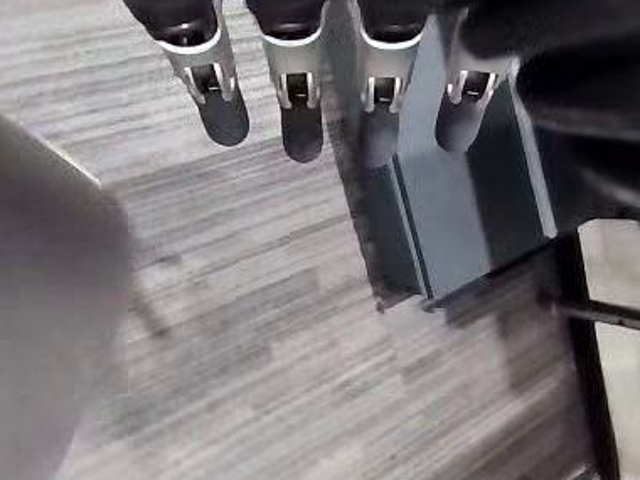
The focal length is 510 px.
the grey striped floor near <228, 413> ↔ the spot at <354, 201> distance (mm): 313
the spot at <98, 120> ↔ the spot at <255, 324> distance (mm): 279
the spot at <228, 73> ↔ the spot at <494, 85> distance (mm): 69
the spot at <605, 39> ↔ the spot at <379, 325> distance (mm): 656
